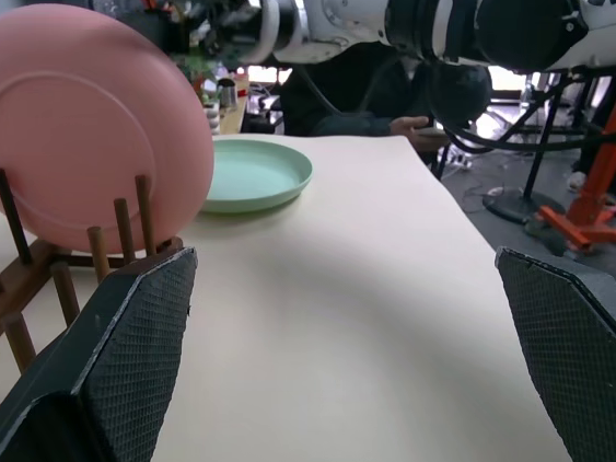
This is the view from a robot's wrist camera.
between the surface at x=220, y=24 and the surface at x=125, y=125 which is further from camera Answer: The surface at x=220, y=24
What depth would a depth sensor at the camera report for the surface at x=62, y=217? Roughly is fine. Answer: Roughly 32 centimeters
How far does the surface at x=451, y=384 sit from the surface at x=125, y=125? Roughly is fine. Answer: Roughly 27 centimeters
